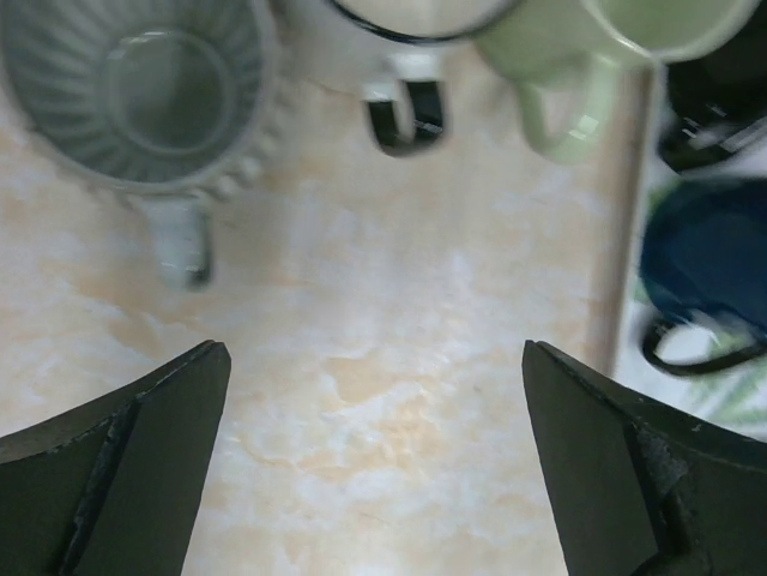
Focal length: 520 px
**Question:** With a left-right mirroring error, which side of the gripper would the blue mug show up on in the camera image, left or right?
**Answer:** left

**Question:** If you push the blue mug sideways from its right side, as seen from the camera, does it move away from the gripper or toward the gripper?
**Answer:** toward the gripper

